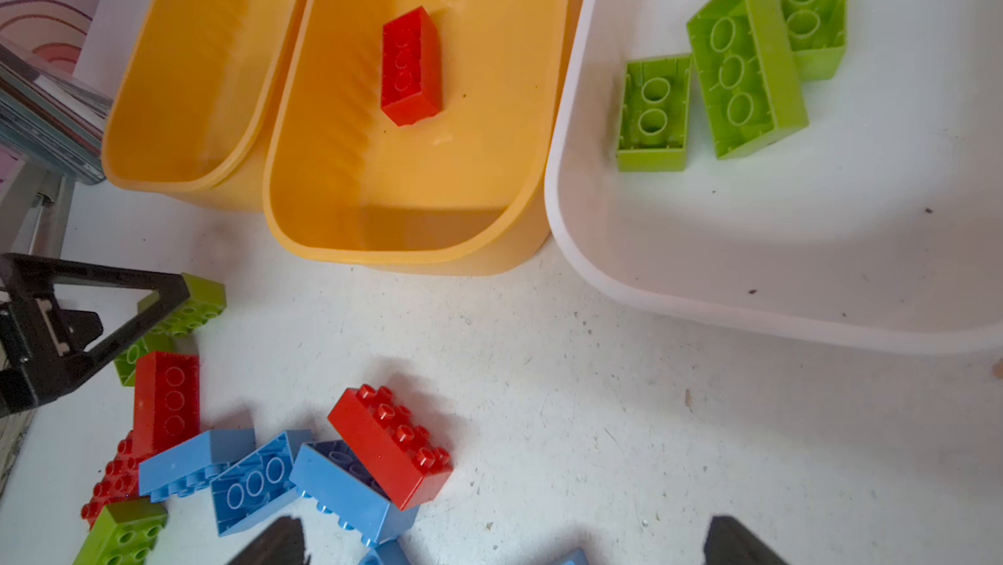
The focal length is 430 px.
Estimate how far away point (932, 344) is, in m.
0.120
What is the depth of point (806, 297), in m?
0.187
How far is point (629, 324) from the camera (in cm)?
21.5
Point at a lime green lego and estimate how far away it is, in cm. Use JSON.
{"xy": [121, 541], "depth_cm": 27.9}
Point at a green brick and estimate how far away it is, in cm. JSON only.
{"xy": [650, 131], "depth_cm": 21.7}
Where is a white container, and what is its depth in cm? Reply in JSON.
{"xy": [982, 96], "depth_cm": 17.8}
